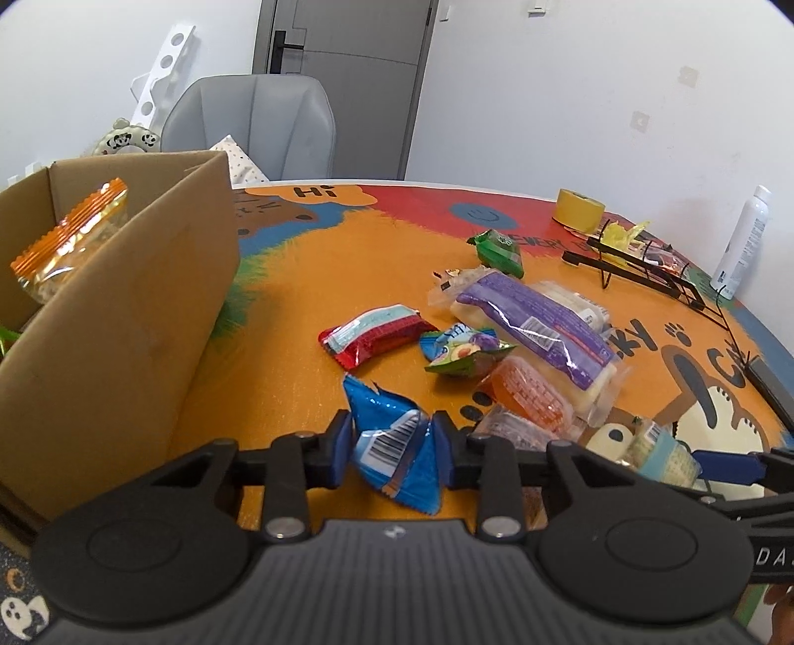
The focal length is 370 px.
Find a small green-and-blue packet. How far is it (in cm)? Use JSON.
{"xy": [462, 350], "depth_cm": 19.3}
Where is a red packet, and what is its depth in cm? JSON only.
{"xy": [372, 335], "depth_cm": 20.8}
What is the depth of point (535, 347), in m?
0.209
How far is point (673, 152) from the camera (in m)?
0.621
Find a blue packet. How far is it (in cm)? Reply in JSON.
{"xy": [392, 447], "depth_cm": 13.8}
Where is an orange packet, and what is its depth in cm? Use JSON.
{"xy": [529, 392], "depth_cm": 18.4}
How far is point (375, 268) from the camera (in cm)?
30.6
